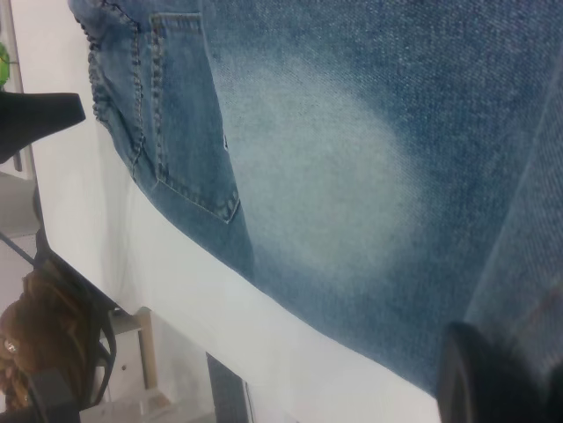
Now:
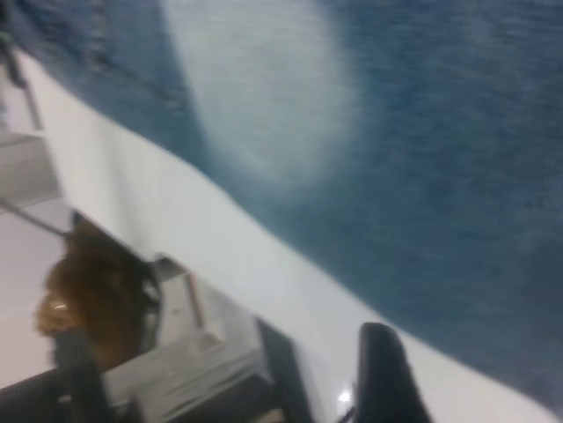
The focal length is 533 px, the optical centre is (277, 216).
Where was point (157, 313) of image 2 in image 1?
[106, 367]
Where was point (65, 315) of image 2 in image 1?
[14, 358]
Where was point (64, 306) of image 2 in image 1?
[14, 348]
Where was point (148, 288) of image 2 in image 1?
[102, 340]
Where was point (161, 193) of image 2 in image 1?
[158, 257]
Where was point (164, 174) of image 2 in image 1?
[165, 241]
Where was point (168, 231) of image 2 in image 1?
[158, 291]
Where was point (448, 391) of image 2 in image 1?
out of view
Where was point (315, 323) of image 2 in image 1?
[287, 389]
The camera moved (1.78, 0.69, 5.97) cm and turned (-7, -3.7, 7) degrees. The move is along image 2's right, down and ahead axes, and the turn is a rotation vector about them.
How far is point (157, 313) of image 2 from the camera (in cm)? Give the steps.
Match in image 1: (106, 367)
Lens distortion: small
With the camera's turn undone = (106, 367) rotated by (7, 3.7, -7) degrees = (162, 313)
Parallax in x = 162 - 157 = 5 px, too small to triangulate
Depth by eye: about 209.9 cm
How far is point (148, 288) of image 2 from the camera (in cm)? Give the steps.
Match in image 1: (102, 340)
Lens distortion: small
With the camera's turn undone = (102, 340) rotated by (7, 3.7, -7) degrees = (155, 289)
Parallax in x = 155 - 148 = 7 px, too small to triangulate
Depth by eye: about 202.3 cm
